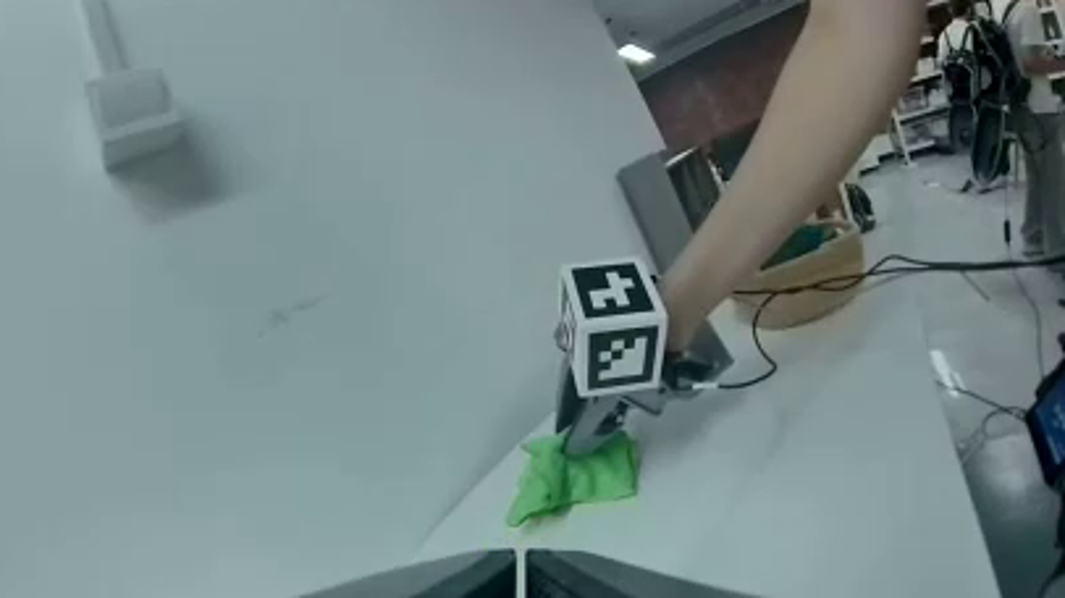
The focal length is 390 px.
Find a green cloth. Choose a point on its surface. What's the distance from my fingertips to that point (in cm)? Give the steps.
Where the fingertips would meet: pixel (540, 532), depth: about 11.0 cm
Green cloth: pixel (557, 481), depth: about 39.5 cm
Ahead = object depth - fingertip depth = 39.5 - 11.0 = 28.5 cm
Right of the fingertips: about 3.7 cm
Down from the fingertips: about 8.1 cm
Straight-line distance = sqrt(ahead^2 + right^2 + down^2) = sqrt(28.5^2 + 3.7^2 + 8.1^2) = 29.9 cm
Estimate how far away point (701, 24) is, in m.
3.91
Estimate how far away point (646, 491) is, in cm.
37.0
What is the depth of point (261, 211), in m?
0.38
